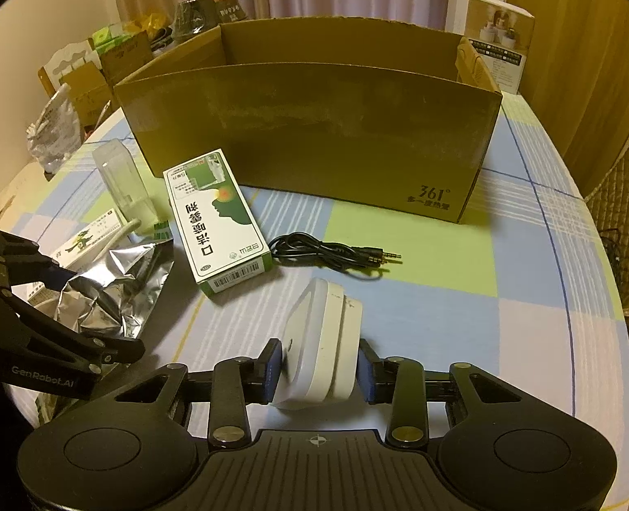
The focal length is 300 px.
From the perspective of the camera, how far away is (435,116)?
17.8cm

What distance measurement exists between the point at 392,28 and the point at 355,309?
331 millimetres

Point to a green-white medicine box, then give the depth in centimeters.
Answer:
[216,218], 21.0 centimeters

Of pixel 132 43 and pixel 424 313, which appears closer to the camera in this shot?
pixel 424 313

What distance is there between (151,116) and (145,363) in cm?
20.6

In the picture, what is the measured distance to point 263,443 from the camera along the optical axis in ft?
0.178

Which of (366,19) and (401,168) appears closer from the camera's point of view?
(401,168)

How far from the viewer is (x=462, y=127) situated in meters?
0.178

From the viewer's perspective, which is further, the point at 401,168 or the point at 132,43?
the point at 132,43

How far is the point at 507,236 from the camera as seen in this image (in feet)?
0.800

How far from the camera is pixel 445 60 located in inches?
11.48

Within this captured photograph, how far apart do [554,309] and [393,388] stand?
211 millimetres

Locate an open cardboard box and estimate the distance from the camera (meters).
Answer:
(310, 134), 0.217 meters

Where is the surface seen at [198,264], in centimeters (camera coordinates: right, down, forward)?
(-7.5, 0.5, 19.1)

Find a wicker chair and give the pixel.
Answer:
(620,236)

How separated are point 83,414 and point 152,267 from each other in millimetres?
148

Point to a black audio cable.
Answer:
(330,252)

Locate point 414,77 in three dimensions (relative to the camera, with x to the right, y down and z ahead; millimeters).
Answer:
(61, -109, 159)

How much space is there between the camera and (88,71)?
753 millimetres

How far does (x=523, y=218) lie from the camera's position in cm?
25.5

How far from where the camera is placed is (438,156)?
0.669 feet

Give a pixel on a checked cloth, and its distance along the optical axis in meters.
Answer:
(481,316), 0.204 meters
